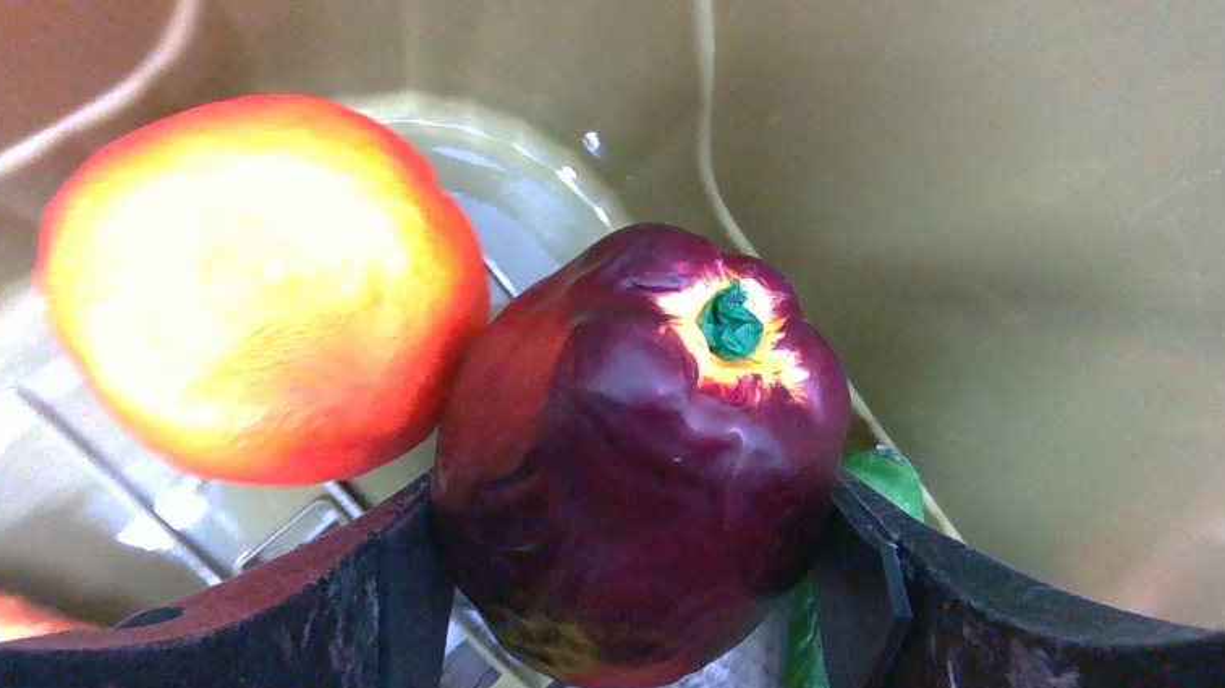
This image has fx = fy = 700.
> Any idea how wide the dark red toy apple is?
0.070 m
> Checking: how far is the dark red toy apple from my camera right now?
0.091 m
